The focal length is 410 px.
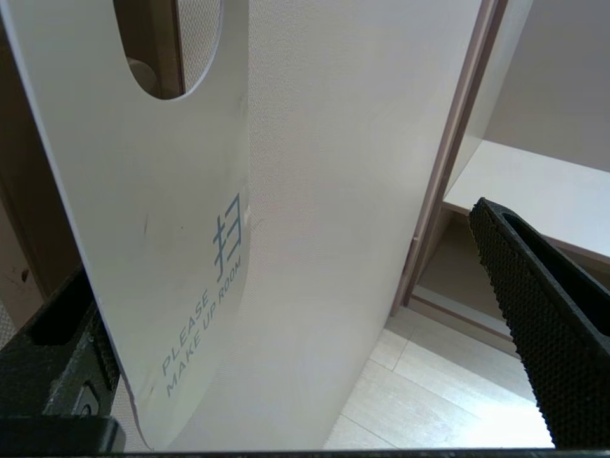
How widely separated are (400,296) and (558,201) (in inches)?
19.22

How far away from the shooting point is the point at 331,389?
2.565ft

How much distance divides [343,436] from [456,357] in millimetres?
409

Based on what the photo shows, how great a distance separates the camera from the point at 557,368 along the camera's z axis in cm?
8.6

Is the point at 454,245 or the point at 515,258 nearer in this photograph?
the point at 515,258

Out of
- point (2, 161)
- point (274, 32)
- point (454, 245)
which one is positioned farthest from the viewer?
point (454, 245)

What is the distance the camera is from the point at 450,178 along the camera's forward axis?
104.3cm

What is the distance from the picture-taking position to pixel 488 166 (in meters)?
1.25

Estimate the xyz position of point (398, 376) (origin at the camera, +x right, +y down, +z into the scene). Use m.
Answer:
(0.249, 0.393, 1.117)

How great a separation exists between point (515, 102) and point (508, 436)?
95.3cm

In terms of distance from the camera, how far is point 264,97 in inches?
9.16

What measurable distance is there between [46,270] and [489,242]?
126mm

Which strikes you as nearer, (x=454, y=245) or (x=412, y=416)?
(x=412, y=416)

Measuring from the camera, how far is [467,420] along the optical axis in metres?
1.05

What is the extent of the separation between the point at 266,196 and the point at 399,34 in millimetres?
250

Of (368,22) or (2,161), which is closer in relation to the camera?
(2,161)

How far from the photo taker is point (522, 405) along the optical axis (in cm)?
109.4

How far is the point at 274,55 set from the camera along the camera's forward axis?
22.8 cm

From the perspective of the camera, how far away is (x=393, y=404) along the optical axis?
1056mm

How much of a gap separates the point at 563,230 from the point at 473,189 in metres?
0.23

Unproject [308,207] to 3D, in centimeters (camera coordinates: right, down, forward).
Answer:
(0.3, -1.8, 35.2)

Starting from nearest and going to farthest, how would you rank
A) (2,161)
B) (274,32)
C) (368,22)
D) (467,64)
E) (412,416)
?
(2,161) → (274,32) → (368,22) → (467,64) → (412,416)

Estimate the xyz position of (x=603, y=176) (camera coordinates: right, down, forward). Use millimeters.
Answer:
(889, -156, 1289)
